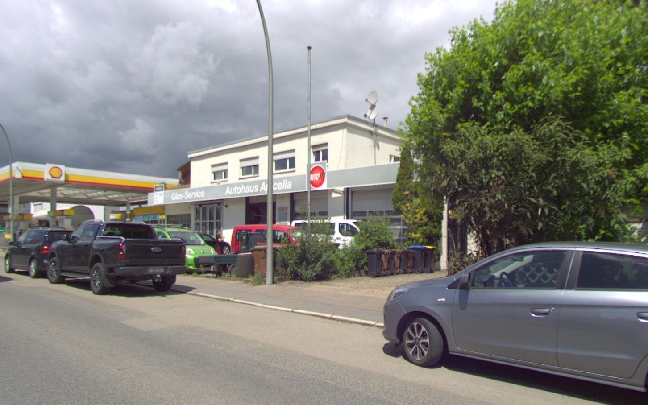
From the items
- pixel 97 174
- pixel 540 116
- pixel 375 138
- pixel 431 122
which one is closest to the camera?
pixel 540 116

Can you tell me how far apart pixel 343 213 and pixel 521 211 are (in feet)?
48.8

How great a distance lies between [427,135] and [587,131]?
3033 mm

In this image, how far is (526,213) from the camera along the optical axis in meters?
8.23

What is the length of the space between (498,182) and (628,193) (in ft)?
6.41

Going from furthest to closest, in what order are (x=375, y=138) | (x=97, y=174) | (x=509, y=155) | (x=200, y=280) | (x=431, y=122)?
(x=97, y=174)
(x=375, y=138)
(x=200, y=280)
(x=431, y=122)
(x=509, y=155)

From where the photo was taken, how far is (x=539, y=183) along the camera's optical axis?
836cm

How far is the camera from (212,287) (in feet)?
41.1

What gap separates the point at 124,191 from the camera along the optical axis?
131ft

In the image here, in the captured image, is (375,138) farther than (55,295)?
Yes

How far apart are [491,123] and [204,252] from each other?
11.3 meters

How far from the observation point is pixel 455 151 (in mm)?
8673

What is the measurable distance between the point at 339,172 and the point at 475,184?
1435cm

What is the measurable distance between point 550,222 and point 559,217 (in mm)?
224

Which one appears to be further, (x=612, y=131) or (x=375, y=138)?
(x=375, y=138)

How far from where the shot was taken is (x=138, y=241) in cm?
1216

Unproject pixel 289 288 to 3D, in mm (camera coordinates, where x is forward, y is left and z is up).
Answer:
(12163, 950, -2311)

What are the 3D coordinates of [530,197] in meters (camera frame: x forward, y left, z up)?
(8.26, -3.81, 0.09)

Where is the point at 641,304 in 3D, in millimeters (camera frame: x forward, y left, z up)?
(3828, -2737, -859)

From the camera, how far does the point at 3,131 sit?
2954 centimetres

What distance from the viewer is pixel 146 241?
1230cm

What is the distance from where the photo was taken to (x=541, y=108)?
8660 millimetres

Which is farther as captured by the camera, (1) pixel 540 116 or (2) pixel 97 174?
(2) pixel 97 174
